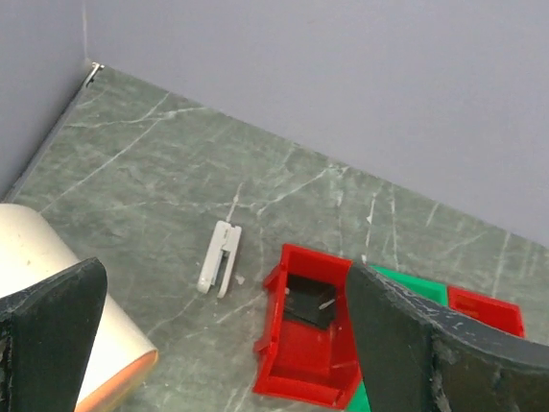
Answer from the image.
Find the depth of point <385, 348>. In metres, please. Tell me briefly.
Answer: Relative to the camera, point <385, 348> sits at a depth of 0.109 m.
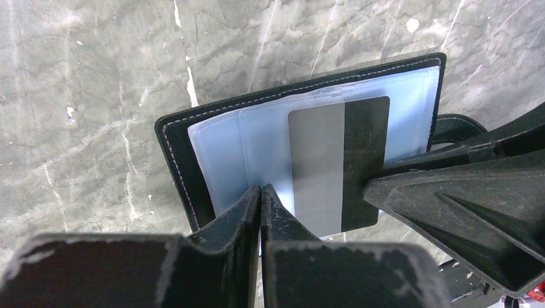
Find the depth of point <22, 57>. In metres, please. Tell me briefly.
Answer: Relative to the camera, point <22, 57> sits at a depth of 0.097 m.
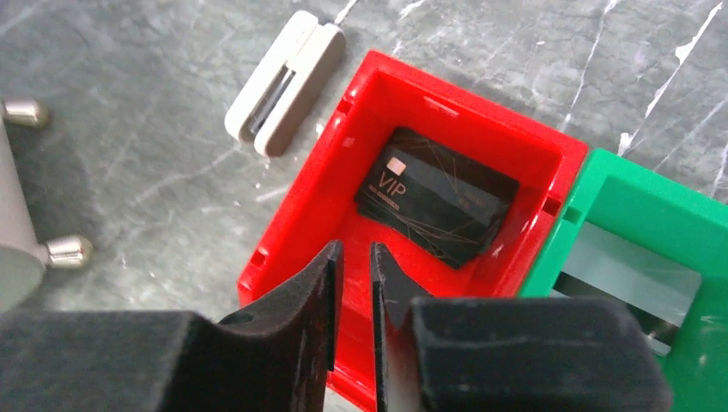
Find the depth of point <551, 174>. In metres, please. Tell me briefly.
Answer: Relative to the camera, point <551, 174> sits at a depth of 0.181 m.
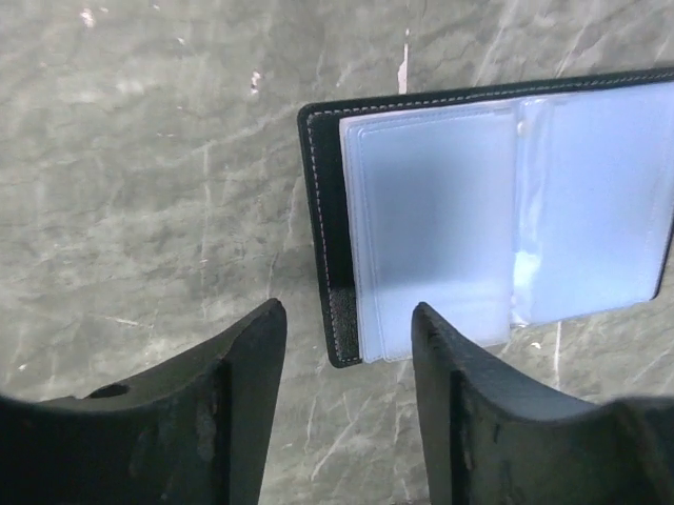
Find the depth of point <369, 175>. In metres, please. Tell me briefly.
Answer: Relative to the camera, point <369, 175> sits at a depth of 0.156 m.
